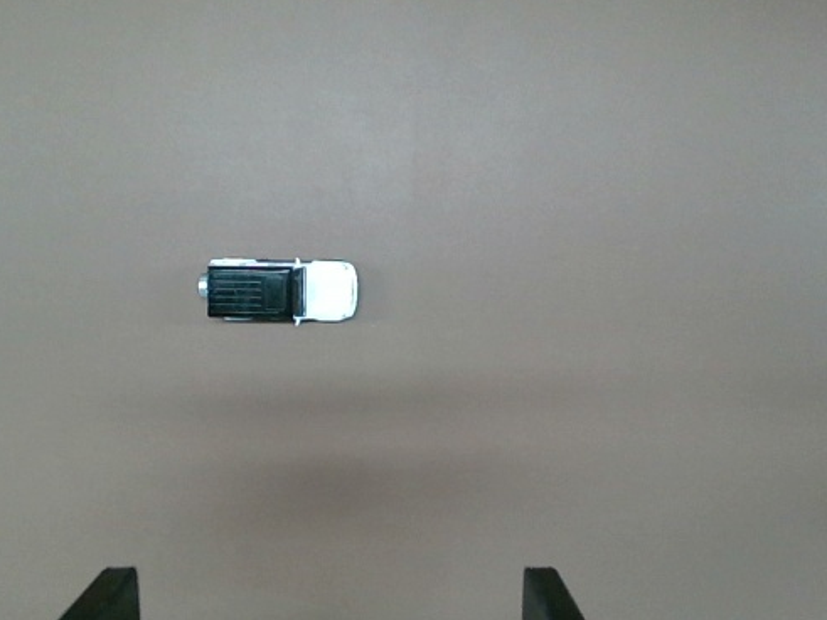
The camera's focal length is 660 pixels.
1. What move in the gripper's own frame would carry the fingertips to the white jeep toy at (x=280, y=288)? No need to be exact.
3 in left, 3 in up and 15 in forward
